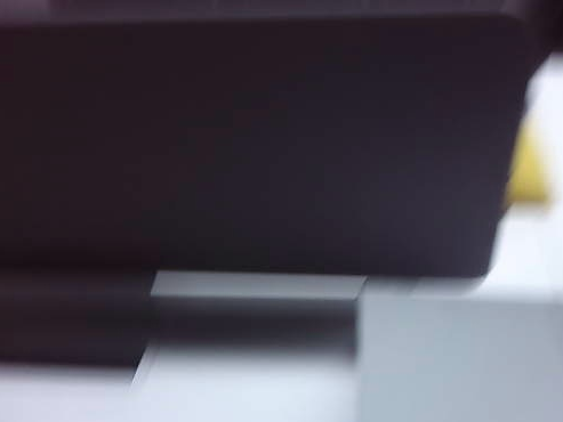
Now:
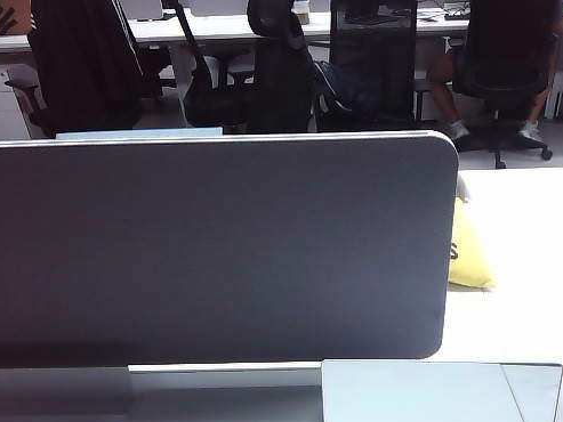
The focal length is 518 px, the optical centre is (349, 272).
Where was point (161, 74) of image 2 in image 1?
out of view
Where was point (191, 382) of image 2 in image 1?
[221, 305]
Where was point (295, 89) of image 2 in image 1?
out of view
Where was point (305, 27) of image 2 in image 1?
out of view
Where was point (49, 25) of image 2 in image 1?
out of view
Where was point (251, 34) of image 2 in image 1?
out of view
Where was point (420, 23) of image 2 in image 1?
out of view
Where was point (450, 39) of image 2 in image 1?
out of view
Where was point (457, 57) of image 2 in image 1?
out of view
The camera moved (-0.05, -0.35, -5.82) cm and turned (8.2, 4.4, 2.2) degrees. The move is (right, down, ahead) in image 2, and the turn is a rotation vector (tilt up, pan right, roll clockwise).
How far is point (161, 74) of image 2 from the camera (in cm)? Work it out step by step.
Same point in image 1: out of view, so can't triangulate
Depth by eye ≈ 368.9 cm
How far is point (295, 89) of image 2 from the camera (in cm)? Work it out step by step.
Same point in image 1: out of view, so can't triangulate
Depth by eye ≈ 179.7 cm
